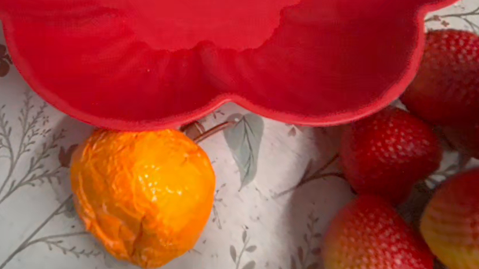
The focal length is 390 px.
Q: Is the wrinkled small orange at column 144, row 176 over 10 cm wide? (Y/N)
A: N
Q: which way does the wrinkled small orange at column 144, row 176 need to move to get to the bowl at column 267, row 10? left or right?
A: right
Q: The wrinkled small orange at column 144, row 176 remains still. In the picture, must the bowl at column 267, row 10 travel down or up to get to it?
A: down
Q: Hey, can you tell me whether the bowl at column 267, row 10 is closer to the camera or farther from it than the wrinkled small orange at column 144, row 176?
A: farther
